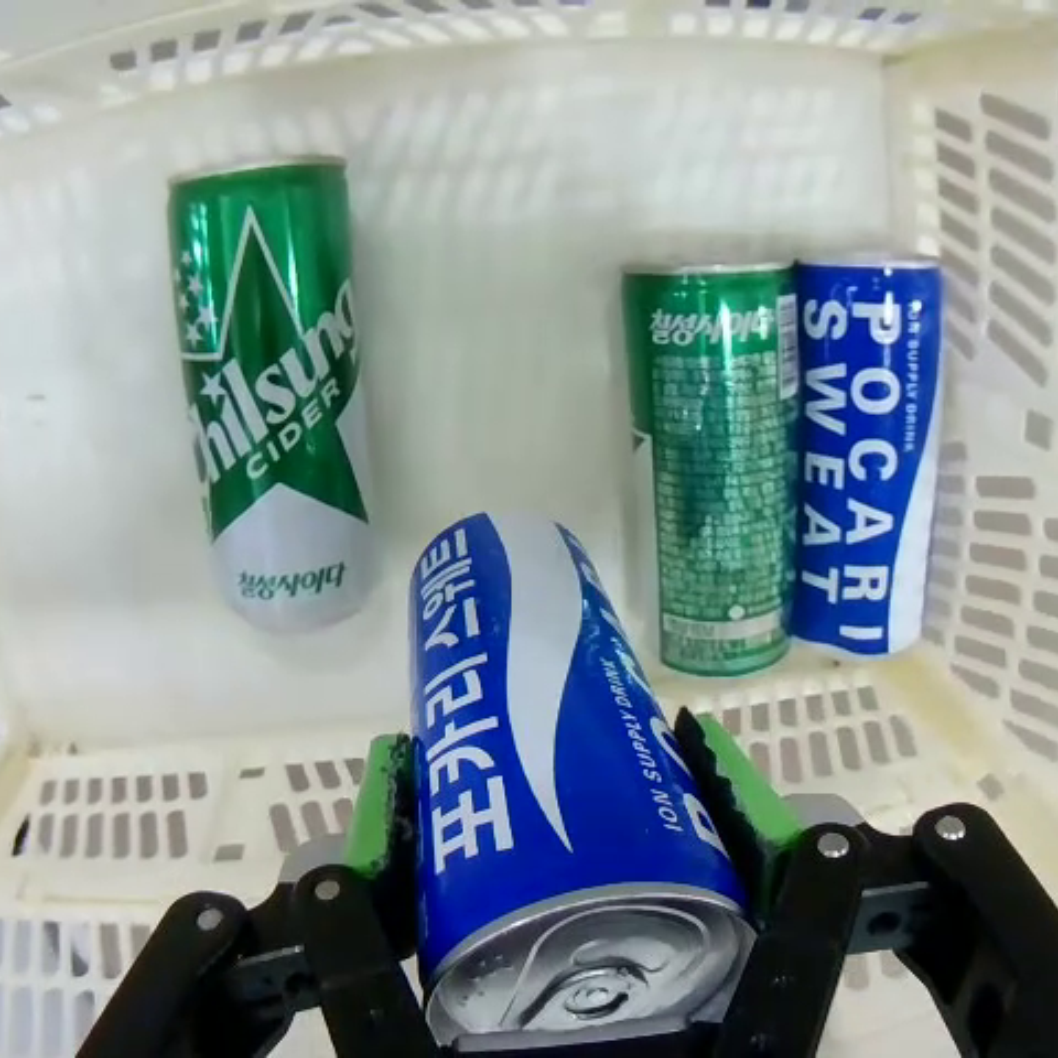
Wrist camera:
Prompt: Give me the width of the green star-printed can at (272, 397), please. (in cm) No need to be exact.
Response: Measured across, the green star-printed can at (272, 397) comes to 5cm.

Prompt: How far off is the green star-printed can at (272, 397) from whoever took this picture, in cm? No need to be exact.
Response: In camera coordinates, the green star-printed can at (272, 397) has a depth of 20cm.

